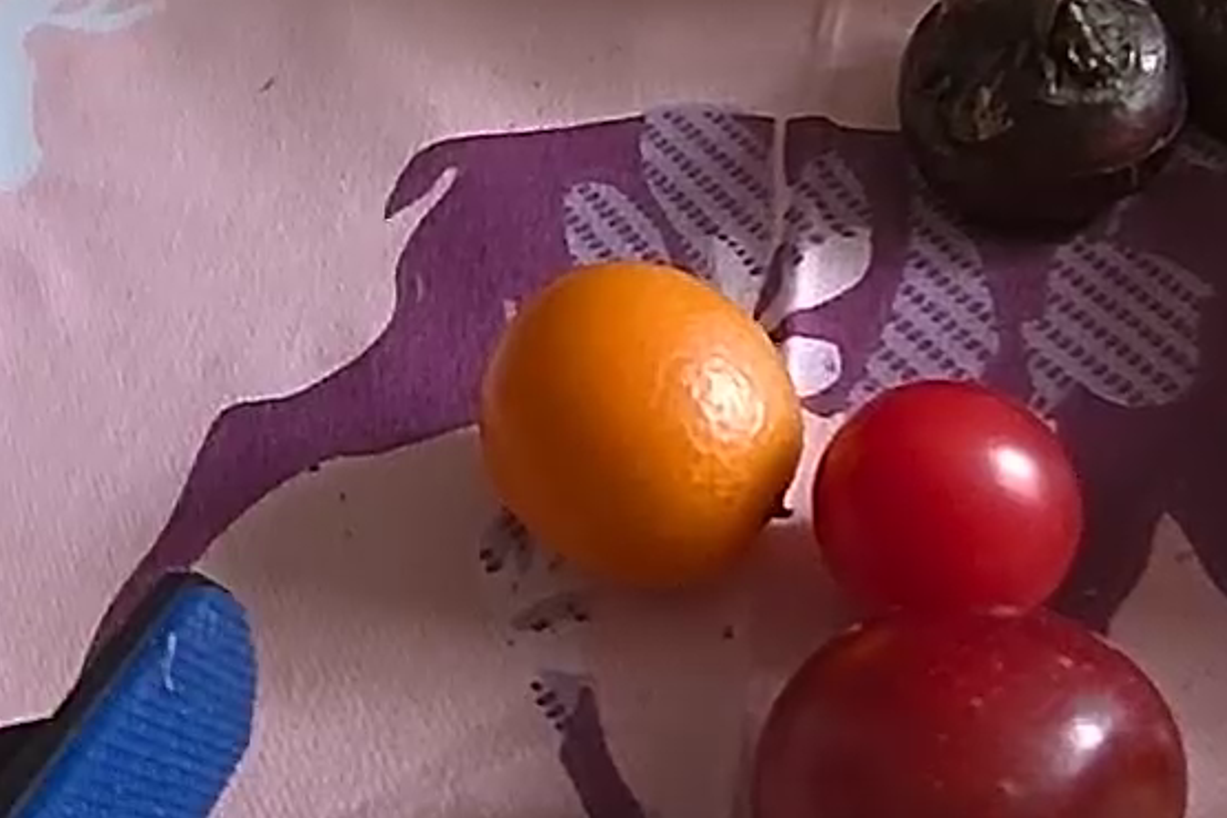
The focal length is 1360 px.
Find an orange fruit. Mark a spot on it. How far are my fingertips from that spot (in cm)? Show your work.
Where the fingertips would meet: at (803, 564), depth ≈ 13.1 cm
Orange fruit: at (633, 405), depth ≈ 14.0 cm
Forward = object depth - fingertip depth = 14.0 - 13.1 = 0.9 cm
Right of the fingertips ≈ -1.8 cm
Down from the fingertips ≈ -1.4 cm
Straight-line distance = √(forward² + right² + down²) = √(0.9² + (-1.8)² + (-1.4)²) = 2.5 cm
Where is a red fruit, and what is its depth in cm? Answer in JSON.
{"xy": [965, 794], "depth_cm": 10.5}
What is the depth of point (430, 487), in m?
0.168
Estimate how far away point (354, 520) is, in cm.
16.4
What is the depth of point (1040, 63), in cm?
18.5
